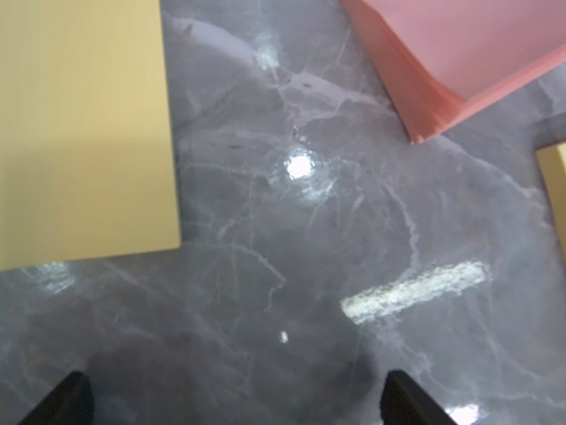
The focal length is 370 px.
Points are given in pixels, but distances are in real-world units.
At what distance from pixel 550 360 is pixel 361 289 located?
0.059 meters

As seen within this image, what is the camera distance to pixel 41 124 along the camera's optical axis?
7.8 centimetres

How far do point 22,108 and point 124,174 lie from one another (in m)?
0.026

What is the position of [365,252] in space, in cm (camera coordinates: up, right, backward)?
(-1.0, 2.2, -10.6)

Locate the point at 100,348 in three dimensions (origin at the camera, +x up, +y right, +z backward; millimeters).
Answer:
(-33, -48, -95)

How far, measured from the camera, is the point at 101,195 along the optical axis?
0.083 meters

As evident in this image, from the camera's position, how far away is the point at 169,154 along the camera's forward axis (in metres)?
0.086

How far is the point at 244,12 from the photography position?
0.096m

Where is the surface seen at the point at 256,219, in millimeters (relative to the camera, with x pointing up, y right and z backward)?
(-2, -8, -100)

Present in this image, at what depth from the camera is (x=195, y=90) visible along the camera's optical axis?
0.095m

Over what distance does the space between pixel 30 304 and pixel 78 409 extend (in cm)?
2.9

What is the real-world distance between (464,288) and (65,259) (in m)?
0.106

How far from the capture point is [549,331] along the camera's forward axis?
0.118 metres

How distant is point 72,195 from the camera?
0.081 metres

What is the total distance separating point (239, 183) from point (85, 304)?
0.050m

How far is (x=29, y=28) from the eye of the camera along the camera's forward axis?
0.247ft

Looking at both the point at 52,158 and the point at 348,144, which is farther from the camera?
the point at 348,144

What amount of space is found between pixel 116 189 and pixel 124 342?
0.039 metres

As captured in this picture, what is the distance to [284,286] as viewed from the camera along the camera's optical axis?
0.337ft

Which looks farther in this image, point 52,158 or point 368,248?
point 368,248

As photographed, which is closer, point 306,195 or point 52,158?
point 52,158
